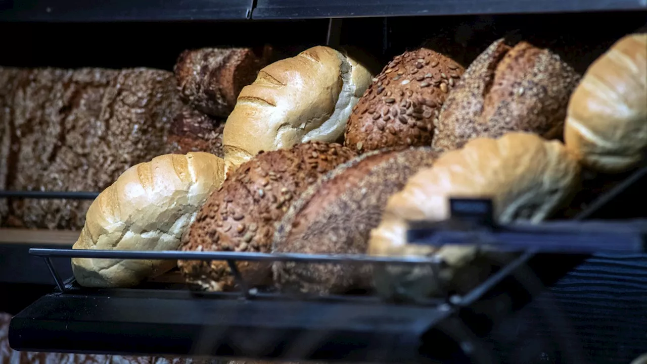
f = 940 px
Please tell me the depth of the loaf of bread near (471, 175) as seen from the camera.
Approximately 90.9 cm.
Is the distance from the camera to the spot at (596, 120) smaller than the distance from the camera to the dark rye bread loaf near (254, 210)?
Yes.
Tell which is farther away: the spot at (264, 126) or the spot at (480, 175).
The spot at (264, 126).
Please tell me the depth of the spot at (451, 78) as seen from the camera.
Approximately 116.1 cm.
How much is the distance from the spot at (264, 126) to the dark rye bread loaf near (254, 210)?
Approximately 16.0 cm.
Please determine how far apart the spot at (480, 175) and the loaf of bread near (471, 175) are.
Approximately 0.9 cm.
